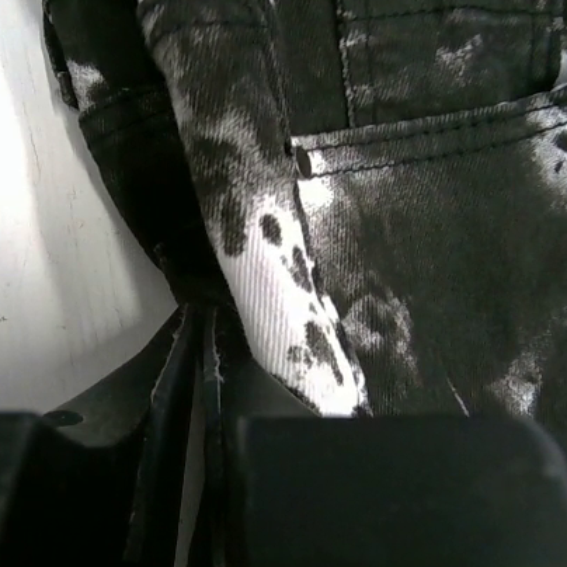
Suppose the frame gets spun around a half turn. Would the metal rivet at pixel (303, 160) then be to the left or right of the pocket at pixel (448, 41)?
Right

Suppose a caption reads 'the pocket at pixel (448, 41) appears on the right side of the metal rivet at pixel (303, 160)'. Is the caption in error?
No

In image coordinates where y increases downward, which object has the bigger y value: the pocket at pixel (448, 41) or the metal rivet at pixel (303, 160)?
The metal rivet

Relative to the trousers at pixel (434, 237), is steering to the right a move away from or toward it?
Toward

